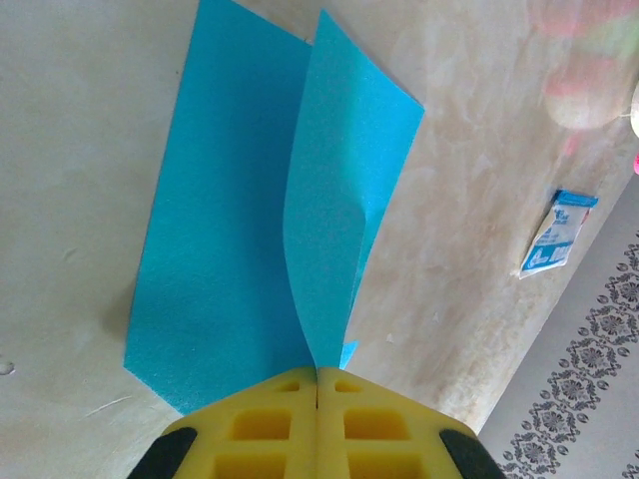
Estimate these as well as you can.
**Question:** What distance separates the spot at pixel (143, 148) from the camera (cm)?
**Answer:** about 9 centimetres

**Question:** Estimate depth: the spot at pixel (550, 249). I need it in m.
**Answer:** about 0.38 metres

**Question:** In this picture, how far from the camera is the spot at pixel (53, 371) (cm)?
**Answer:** about 10 centimetres

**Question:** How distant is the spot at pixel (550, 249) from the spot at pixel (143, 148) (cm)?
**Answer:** about 40 centimetres

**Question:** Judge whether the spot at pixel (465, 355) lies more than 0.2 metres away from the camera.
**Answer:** yes

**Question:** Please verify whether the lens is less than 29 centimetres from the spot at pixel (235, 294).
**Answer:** yes

